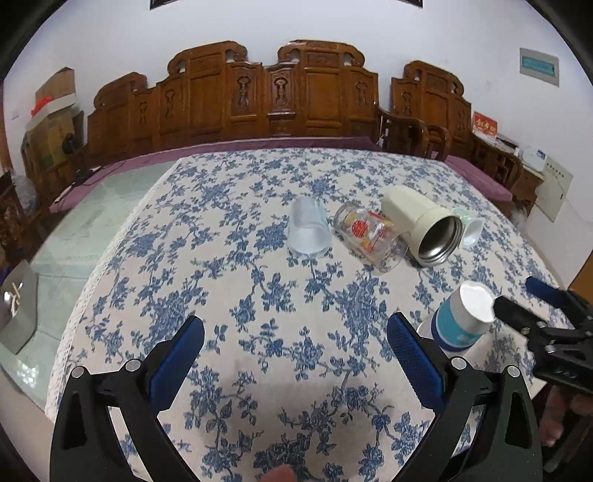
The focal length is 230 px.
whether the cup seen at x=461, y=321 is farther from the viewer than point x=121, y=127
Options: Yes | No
No
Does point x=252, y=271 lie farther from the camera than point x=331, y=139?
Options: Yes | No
No
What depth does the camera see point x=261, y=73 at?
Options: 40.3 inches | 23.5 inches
40.3 inches
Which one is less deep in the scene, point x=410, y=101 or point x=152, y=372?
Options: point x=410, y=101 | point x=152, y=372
point x=152, y=372
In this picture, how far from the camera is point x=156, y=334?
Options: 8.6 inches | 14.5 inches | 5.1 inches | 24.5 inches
8.6 inches
